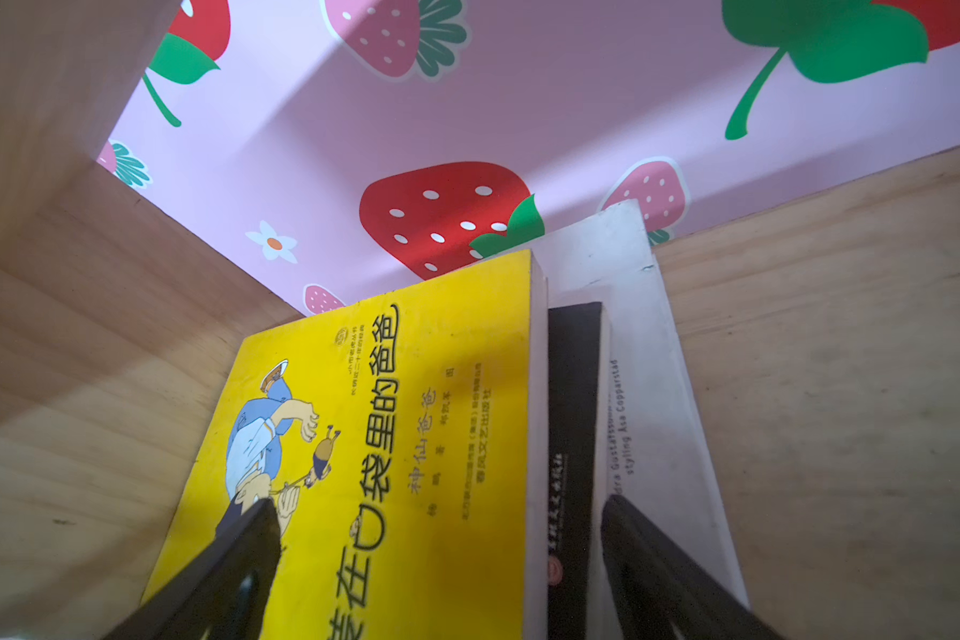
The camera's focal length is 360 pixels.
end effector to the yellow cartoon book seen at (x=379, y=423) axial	49mm
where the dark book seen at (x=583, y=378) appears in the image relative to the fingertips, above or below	above
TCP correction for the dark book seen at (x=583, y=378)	52mm to the right, 11mm up
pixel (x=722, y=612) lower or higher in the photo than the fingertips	lower
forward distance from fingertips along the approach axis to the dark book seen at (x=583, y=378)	42mm
